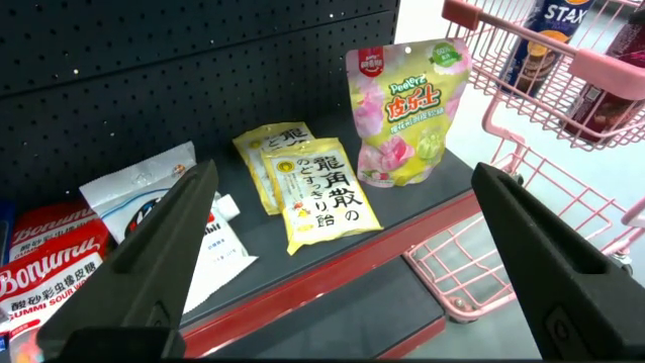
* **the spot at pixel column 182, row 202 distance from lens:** 10.1 centimetres.
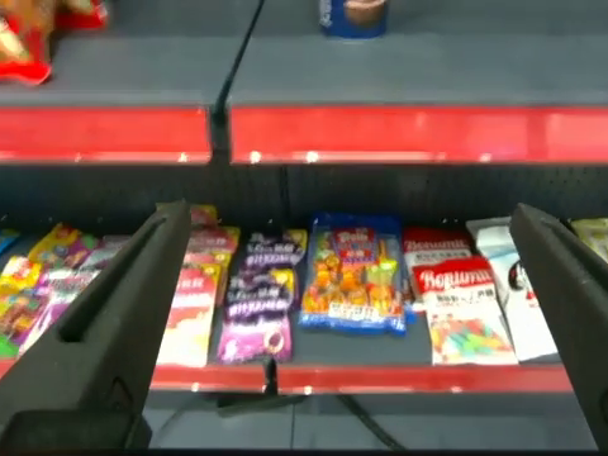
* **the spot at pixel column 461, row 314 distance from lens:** 62.0 centimetres.
